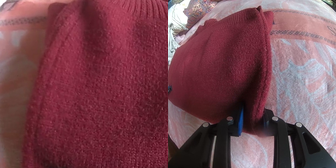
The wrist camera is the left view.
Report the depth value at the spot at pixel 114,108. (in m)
Roughly 0.112 m.
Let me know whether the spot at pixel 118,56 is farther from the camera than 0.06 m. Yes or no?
Yes.
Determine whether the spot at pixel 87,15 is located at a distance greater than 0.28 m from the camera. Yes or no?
No.
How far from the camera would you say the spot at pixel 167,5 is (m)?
Maybe 0.173 m.
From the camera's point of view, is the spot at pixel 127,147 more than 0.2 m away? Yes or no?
No.
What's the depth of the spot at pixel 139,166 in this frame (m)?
0.093 m or so.
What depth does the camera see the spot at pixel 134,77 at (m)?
Estimated at 0.123 m.
